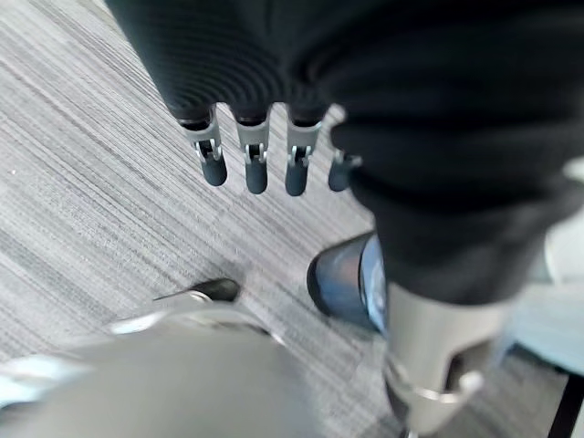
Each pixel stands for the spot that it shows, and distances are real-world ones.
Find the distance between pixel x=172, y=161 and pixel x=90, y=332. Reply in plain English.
Best guess: 36.0 centimeters.
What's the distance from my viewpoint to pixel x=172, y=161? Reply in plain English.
Around 59.2 centimeters.
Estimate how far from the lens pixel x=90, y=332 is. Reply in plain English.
52.6 centimeters or so.
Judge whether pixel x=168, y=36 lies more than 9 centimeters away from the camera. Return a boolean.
False
